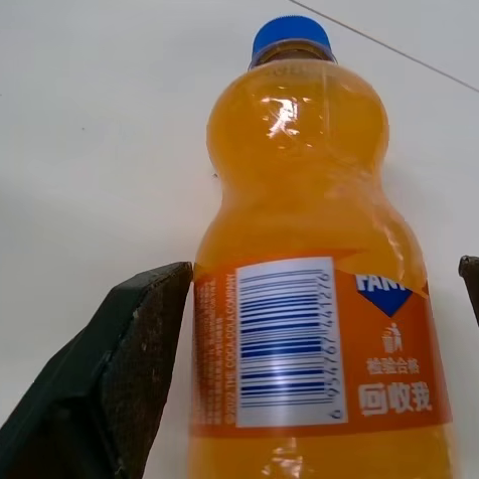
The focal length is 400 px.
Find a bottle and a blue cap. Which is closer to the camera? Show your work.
Bottle: pixel (319, 378), depth: about 7.4 cm
Blue cap: pixel (284, 28), depth: about 11.9 cm
Compare the depths: 7.4 < 11.9
Closer: bottle
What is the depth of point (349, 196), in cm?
9.7
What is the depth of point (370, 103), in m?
0.11
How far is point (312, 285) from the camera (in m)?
0.08
